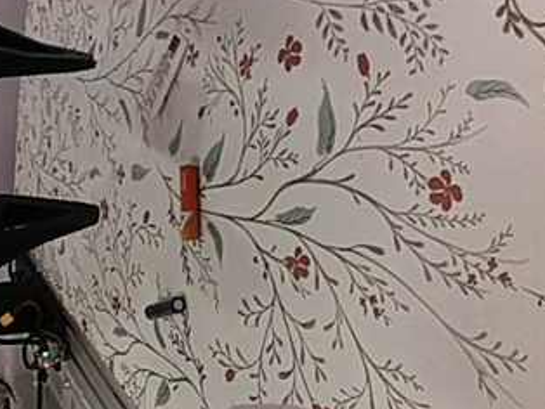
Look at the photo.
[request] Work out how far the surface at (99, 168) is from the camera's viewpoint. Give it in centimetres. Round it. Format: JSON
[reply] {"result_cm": 47}
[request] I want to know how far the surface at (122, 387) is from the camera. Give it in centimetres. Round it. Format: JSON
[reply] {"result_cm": 45}
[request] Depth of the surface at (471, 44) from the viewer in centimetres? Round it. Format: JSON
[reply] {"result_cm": 19}
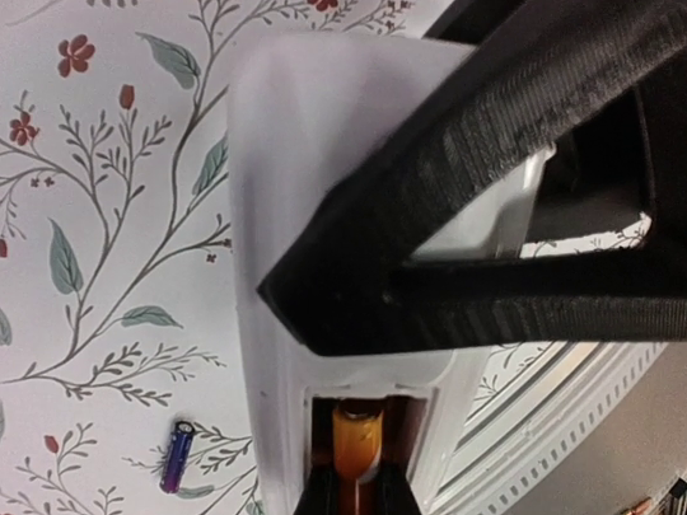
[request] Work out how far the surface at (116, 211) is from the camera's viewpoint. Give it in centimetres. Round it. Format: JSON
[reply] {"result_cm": 16}
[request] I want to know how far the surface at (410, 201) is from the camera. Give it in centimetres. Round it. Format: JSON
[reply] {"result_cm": 5}
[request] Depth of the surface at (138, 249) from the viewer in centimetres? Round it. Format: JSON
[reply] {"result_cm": 17}
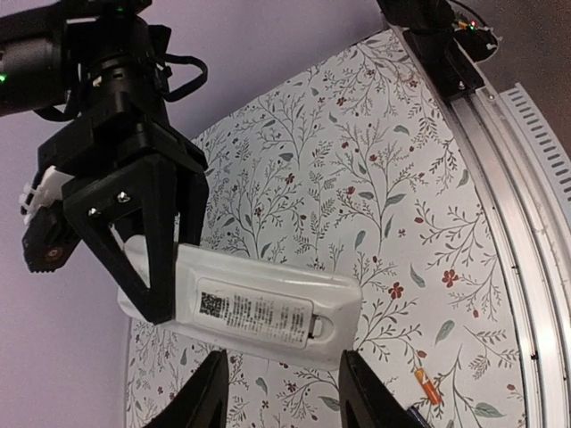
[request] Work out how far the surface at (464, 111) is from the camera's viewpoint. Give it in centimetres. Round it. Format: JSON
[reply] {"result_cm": 35}
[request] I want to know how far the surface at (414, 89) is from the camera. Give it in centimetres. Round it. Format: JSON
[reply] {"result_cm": 41}
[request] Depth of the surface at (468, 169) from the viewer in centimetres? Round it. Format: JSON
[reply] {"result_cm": 32}
